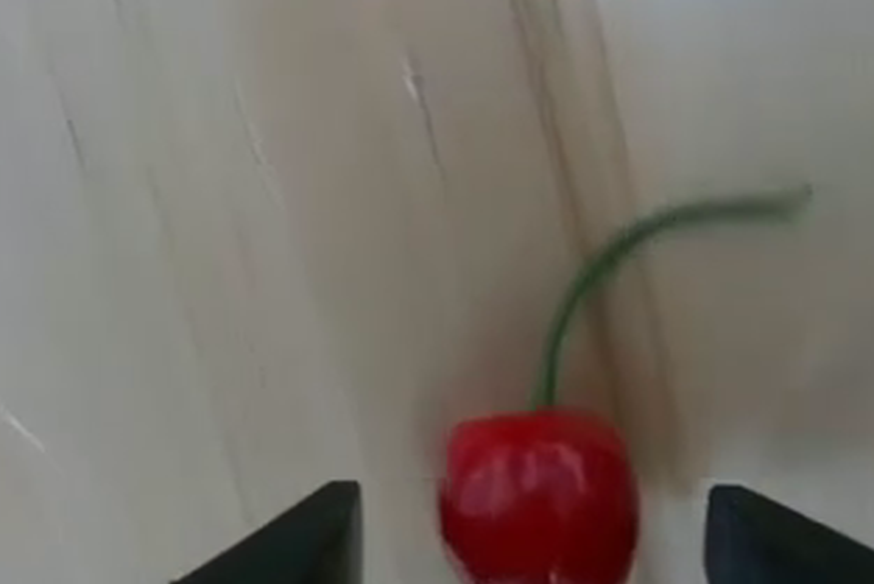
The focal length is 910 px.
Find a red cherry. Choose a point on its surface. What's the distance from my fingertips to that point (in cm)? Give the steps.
Where the fingertips would meet: pixel (538, 522), depth ≈ 11.0 cm
Red cherry: pixel (537, 484), depth ≈ 10.0 cm
Forward = object depth − fingertip depth = 10.0 − 11.0 = -1.0 cm
Right of the fingertips ≈ -0.1 cm
Down from the fingertips ≈ -0.6 cm
Straight-line distance = √(forward² + right² + down²) = √((-1.0)² + (-0.1)² + (-0.6)²) = 1.2 cm
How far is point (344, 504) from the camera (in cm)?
9.8
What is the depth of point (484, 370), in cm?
11.7
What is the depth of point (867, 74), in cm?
10.8
